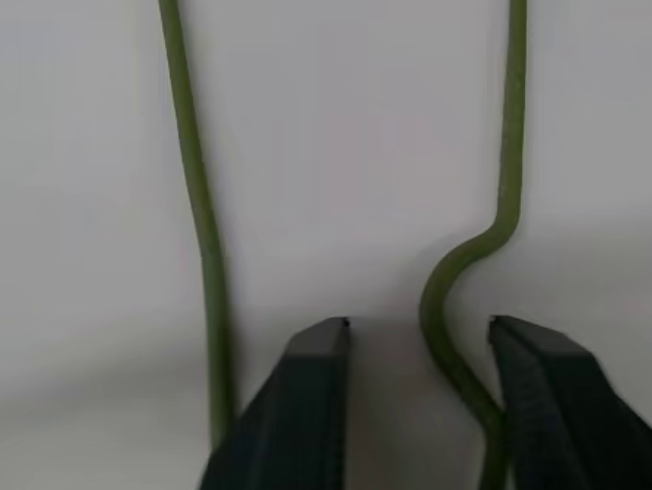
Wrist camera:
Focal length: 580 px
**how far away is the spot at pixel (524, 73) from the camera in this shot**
0.117 metres

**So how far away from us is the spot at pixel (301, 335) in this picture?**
0.084 metres

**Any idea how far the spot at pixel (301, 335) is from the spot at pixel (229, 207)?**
0.038 metres

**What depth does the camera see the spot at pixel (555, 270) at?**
0.104 metres

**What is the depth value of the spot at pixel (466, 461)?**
0.092 metres

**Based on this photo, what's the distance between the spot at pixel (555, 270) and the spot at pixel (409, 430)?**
0.039 metres

